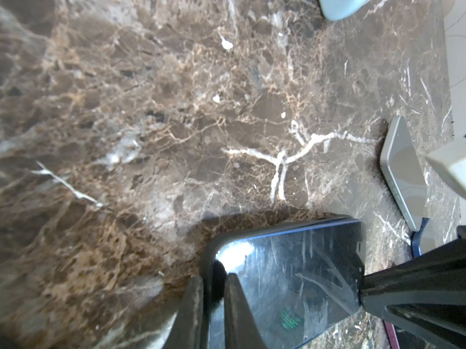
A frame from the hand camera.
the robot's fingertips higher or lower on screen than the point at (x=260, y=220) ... lower
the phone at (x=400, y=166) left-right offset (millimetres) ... right: 219
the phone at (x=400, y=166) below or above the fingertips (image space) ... above
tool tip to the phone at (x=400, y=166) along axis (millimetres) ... 141
